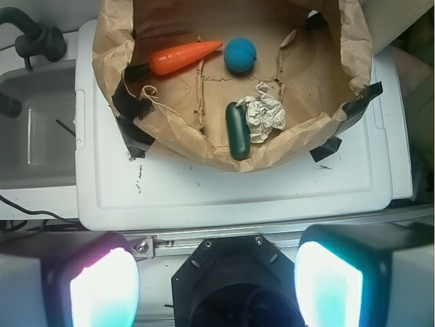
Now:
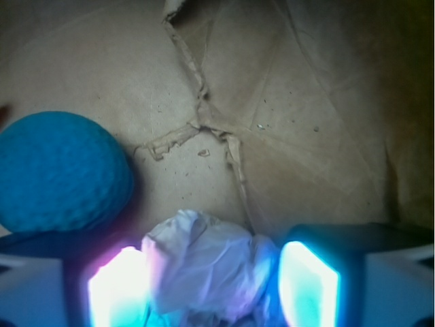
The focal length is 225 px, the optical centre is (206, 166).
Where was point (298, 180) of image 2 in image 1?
[297, 105]
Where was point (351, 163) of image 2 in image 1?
[316, 108]
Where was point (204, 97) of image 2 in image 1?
[280, 71]
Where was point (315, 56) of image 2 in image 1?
[318, 72]
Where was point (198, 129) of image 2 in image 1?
[274, 79]
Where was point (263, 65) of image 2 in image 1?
[301, 69]
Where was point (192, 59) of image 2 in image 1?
[281, 60]
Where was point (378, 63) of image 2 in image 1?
[334, 79]
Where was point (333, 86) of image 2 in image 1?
[320, 83]
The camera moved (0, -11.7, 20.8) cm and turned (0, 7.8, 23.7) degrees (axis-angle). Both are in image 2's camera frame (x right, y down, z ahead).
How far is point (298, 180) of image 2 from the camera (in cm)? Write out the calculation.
In image 1: (297, 105)
Lens distortion: small
Without the rotation = (297, 105) rotated by (0, -7.8, -23.7) degrees = (233, 83)
Shift in y = 83 − 180 = -97 px
Pixels from centre = 83 − 166 = -83 px
Depth = (focal length × move down − pixels from centre × move ahead) ÷ shift = (225 × (-11.7) − (-83) × 20.8) ÷ (-97) = (-2632.5 − (-1726.4)) ÷ (-97) = -906.1 ÷ (-97) = 9.3 cm
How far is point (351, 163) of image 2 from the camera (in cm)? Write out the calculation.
In image 1: (316, 108)
Lens distortion: too large to triangulate
Estimated depth ≈ 9.1 cm
